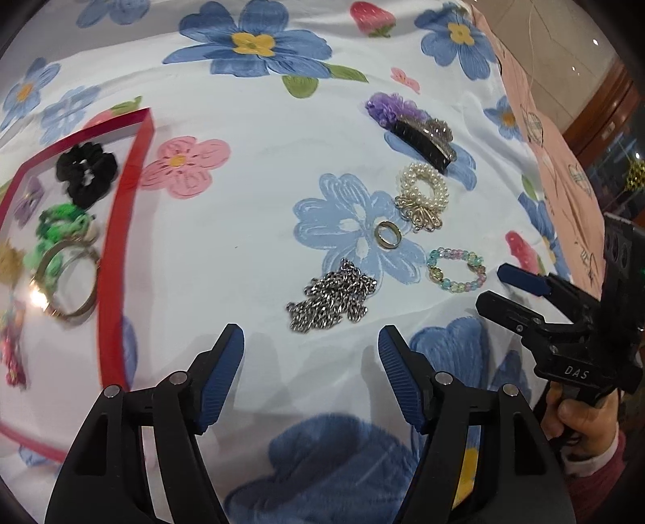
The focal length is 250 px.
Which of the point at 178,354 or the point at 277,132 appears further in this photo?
the point at 277,132

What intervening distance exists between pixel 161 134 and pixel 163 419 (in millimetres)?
240

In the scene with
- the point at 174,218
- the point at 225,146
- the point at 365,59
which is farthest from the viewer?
the point at 365,59

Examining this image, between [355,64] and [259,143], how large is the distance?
0.32 m

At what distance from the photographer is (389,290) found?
0.556 feet

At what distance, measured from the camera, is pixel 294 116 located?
0.746 feet

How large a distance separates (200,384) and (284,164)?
6.93 inches

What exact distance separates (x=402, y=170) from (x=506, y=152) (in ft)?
1.31

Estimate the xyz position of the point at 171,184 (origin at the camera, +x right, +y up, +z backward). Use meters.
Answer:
(-0.108, 0.063, -0.165)

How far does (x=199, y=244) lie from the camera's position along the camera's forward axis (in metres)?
0.15

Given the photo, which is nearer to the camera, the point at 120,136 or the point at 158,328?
the point at 158,328

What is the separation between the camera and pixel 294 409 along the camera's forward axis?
12.1 cm

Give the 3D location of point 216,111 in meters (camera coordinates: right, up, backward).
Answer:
(-0.096, 0.157, -0.206)

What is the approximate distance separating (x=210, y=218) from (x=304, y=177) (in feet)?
0.27

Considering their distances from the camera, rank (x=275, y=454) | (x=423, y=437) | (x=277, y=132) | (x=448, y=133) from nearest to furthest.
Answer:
(x=275, y=454), (x=423, y=437), (x=277, y=132), (x=448, y=133)

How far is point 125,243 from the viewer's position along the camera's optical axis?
0.13m

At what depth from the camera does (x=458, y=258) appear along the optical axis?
200 mm

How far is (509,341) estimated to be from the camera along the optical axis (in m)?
0.17

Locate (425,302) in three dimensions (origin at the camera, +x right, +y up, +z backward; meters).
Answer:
(0.085, -0.028, -0.171)

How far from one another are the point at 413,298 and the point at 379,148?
0.534 ft

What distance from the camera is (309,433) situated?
0.306 feet

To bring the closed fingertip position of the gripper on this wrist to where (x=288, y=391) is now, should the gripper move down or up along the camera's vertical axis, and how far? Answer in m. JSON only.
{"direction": "down", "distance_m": 0.035}

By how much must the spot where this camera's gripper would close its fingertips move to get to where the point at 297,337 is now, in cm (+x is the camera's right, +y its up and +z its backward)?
(-0.8, -0.7, -1.0)

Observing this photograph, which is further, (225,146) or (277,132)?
(277,132)

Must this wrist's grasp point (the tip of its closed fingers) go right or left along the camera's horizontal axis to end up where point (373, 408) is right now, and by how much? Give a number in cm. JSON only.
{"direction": "right", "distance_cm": 3.7}

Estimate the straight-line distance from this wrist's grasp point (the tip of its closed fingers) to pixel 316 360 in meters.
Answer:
0.02

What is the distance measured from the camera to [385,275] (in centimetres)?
17.4
